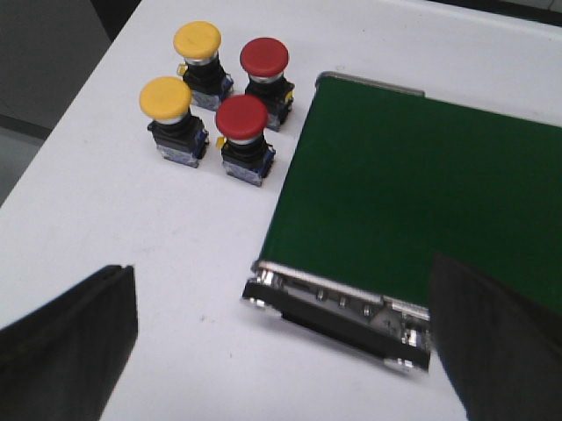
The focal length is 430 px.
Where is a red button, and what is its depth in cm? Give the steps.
Pixel: (264, 57)
Opposite edges: (241, 57), (288, 57)
Apparent size = 288 − 241 = 47 px
True size ≈ 3.6 cm
Depth = focal length × true size ÷ apparent size = 430 × 3.6 ÷ 47 = 32.9 cm
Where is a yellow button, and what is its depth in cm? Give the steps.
Pixel: (164, 100)
Opposite edges: (140, 98), (190, 98)
Apparent size = 190 − 140 = 50 px
True size ≈ 3.7 cm
Depth = focal length × true size ÷ apparent size = 430 × 3.7 ÷ 50 = 31.8 cm
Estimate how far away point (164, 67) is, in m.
0.432
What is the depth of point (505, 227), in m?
0.270
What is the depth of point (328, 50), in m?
0.434
